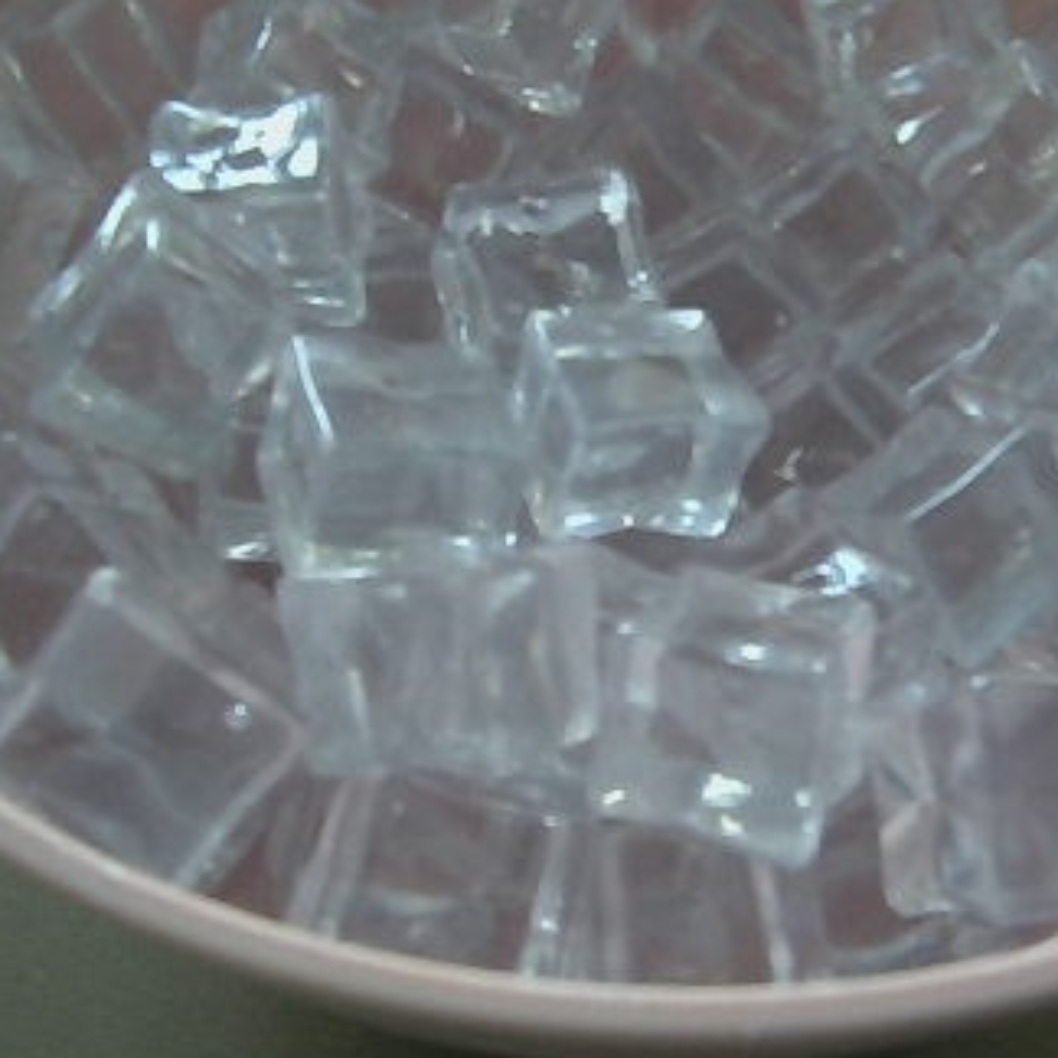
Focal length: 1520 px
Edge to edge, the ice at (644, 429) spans 29 mm.
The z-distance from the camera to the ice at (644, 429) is 175 mm.
